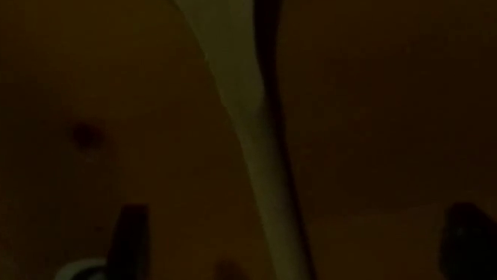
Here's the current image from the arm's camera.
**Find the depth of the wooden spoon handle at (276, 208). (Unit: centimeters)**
About 19.0 cm

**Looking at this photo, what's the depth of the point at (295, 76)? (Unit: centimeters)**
About 17.6 cm

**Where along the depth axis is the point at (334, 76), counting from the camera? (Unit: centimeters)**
About 17.6 cm

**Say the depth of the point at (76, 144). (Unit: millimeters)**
About 186 mm

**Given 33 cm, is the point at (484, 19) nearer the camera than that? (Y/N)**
Y

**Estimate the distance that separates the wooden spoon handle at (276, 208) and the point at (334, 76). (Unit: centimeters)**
About 4.9 cm

